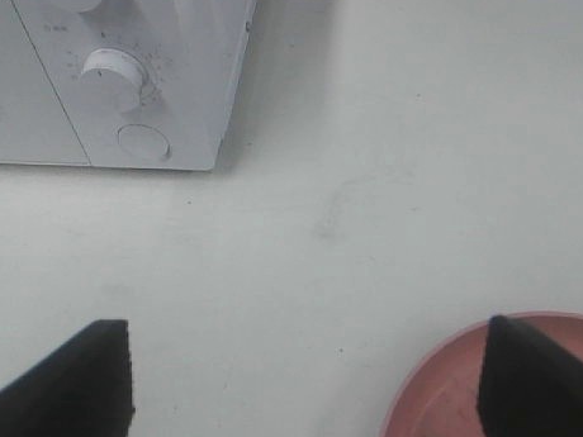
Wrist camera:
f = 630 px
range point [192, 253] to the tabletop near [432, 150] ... 19.8 centimeters
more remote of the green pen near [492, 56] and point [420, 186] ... No green pen in view
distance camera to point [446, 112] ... 50.6 centimeters
